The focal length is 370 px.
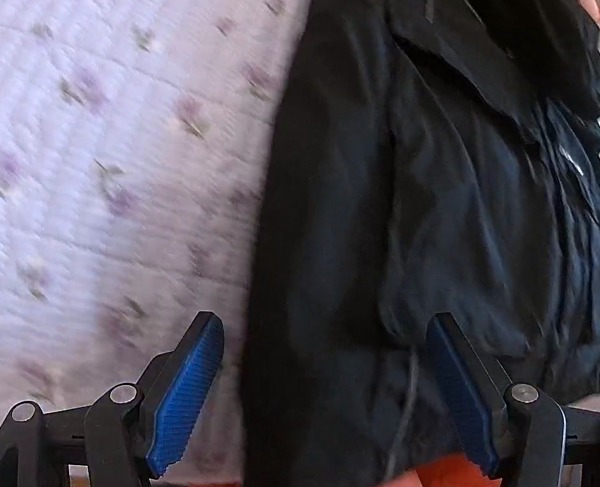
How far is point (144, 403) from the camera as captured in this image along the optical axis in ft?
0.238

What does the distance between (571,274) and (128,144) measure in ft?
1.107

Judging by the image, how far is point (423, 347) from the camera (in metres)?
0.149

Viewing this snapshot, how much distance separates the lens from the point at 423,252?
0.157 meters

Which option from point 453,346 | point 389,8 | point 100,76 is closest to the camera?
point 453,346

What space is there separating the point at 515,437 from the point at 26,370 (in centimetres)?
13.6

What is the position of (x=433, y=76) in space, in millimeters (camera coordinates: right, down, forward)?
(76, -96, 191)

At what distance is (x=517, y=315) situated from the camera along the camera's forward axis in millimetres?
199

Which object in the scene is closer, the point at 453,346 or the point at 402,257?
the point at 453,346

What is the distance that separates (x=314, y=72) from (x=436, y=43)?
105 mm

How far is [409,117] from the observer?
0.542ft

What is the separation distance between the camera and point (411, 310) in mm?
148

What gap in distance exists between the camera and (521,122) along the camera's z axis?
0.257 metres

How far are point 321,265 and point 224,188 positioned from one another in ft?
0.152

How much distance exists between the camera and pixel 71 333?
0.102 m

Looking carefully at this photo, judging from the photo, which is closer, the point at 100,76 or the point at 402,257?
the point at 100,76

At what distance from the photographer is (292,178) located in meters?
0.138

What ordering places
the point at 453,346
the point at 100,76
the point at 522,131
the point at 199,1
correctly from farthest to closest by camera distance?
the point at 522,131 → the point at 199,1 → the point at 100,76 → the point at 453,346

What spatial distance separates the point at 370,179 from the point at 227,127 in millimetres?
62

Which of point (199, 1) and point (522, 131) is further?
point (522, 131)

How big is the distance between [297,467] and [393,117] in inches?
5.90

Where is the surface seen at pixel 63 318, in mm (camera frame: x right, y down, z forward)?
(-76, 25, 101)

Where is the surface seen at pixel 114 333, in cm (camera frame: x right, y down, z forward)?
(-6.1, 3.0, 11.0)
